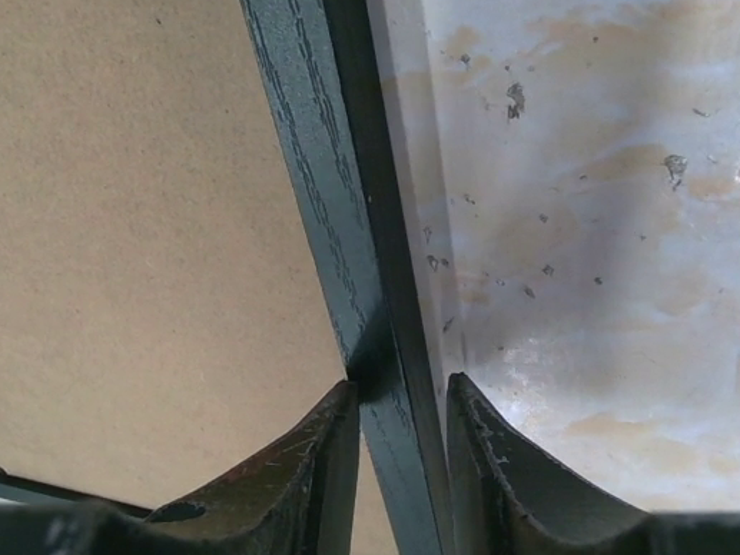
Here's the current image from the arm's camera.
the brown cardboard sheet at pixel (75, 335) lateral offset from jaws: left: 0.103 m
gripper advance to level with the brown cardboard sheet at pixel (75, 335): 0.035 m
